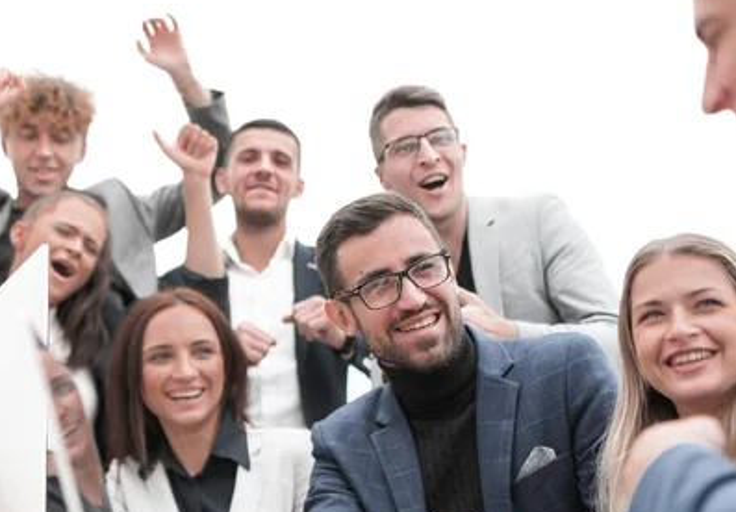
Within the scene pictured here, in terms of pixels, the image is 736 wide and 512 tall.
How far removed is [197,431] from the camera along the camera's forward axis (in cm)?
269

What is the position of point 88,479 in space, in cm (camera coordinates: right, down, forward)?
(-22, 18, 100)

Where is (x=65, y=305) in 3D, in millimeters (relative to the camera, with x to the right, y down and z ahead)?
(-681, 111, 2855)

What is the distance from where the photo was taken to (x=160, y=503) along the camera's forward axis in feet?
8.41

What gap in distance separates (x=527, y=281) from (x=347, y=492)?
992 mm

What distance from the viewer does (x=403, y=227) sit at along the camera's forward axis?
2126mm

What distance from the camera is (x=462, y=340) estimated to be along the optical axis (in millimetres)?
2062

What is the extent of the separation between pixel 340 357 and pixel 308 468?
38 cm

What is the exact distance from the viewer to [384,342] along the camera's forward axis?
2086mm

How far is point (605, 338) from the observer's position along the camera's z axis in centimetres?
263

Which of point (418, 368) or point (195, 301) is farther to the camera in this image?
point (195, 301)

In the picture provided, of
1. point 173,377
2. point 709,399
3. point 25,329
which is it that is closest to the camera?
point 25,329

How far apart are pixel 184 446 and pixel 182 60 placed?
1.21m

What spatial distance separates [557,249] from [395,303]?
2.90ft

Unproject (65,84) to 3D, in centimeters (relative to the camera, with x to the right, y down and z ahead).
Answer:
(-76, -43, 318)

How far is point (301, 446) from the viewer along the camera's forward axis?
2.70 meters

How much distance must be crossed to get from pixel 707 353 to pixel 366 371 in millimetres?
1161

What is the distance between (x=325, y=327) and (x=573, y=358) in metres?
0.90

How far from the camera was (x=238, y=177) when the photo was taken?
3164 mm

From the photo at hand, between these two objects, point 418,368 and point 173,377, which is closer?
point 418,368

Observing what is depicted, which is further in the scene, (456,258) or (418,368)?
(456,258)

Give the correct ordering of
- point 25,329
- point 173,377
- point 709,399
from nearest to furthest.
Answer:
point 25,329 → point 709,399 → point 173,377

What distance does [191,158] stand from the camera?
3.16m
